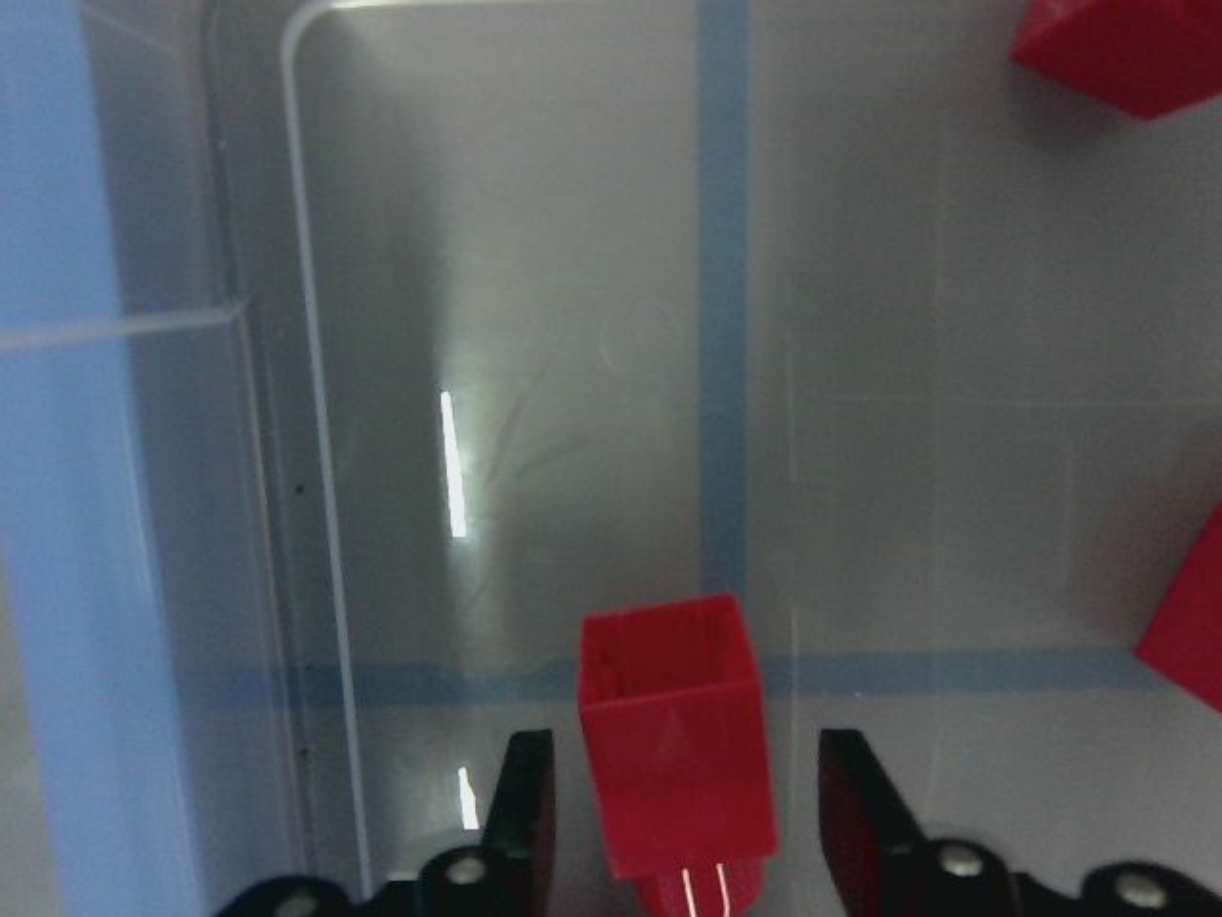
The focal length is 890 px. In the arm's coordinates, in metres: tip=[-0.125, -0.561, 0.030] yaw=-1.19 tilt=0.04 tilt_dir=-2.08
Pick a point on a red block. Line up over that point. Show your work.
Red block: at (671, 757)
Where the gripper would land: (684, 779)
Gap right in the picture: about -0.002 m
Gap up in the picture: about 0.007 m
Picture right, in the arm's axes = (cos(yaw), sin(yaw)) = (cos(-1.19), sin(-1.19)) = (0.372, -0.928)
Picture up, in the arm's axes = (-sin(yaw), cos(yaw)) = (0.928, 0.372)
Move = gap right * picture right + gap up * picture up = -0.002 * (0.372, -0.928) + 0.007 * (0.928, 0.372) = (0.006, 0.004) m
New position = tip + move = (-0.125, -0.561) + (0.006, 0.004) = (-0.119, -0.557) m
Distance to move = sqrt(0.006^2 + 0.004^2) = 0.007 m
Lined up already (within 0.02 m)? 0.007 < 0.02, so yes
